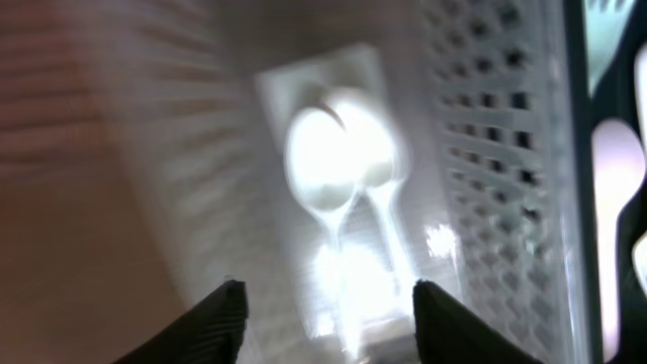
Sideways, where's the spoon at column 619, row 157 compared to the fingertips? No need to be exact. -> 17 cm to the right to line up with the spoon at column 619, row 157.
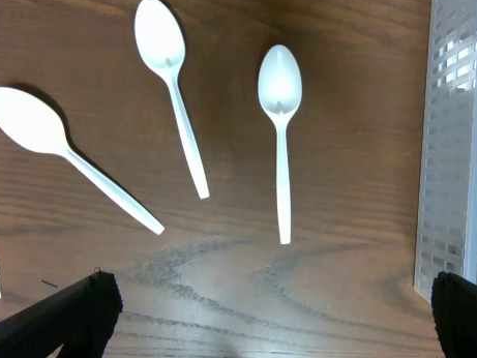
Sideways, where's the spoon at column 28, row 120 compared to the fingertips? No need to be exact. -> 20 cm to the left to line up with the spoon at column 28, row 120.
